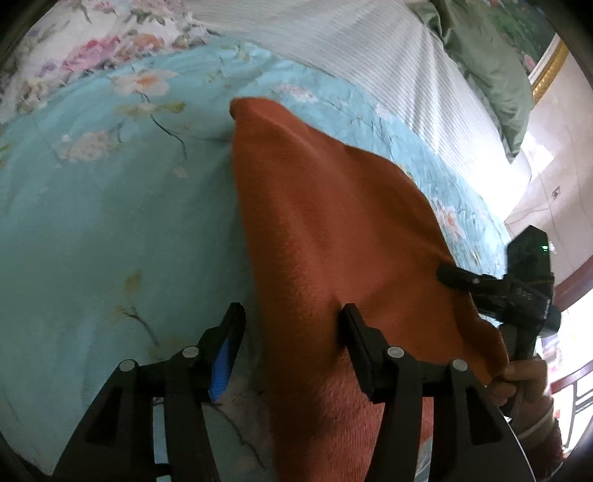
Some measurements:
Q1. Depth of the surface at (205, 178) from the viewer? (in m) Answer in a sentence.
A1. From the lens, the surface at (205, 178) is about 0.171 metres away.

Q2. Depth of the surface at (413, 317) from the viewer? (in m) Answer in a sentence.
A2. From the lens, the surface at (413, 317) is about 0.164 metres away.

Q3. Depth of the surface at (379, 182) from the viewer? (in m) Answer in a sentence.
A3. From the lens, the surface at (379, 182) is about 0.219 metres away.

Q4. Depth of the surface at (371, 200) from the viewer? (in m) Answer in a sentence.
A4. From the lens, the surface at (371, 200) is about 0.207 metres away.

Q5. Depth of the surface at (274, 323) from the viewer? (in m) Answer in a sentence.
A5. From the lens, the surface at (274, 323) is about 0.111 metres away.

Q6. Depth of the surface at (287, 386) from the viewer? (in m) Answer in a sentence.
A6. From the lens, the surface at (287, 386) is about 0.100 metres away.

